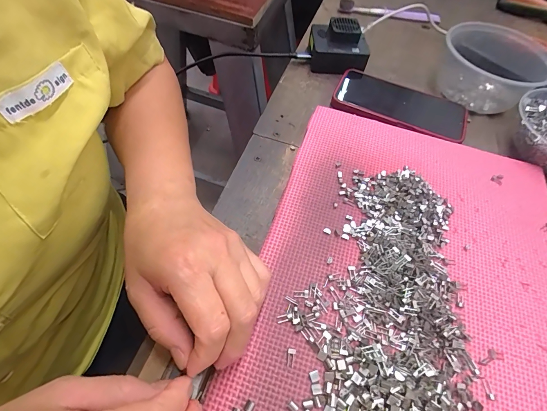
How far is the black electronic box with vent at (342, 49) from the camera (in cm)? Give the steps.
Endpoints: (308, 48), (369, 49)
True span ~ 8.9 cm
Apparent span = sqrt((369 - 308)**2 + (49 - 48)**2) = 61 px
Focal length ~ 300 px
Depth = focal length * true span / apparent span = 300 * 8.9 / 61 = 43.8 cm
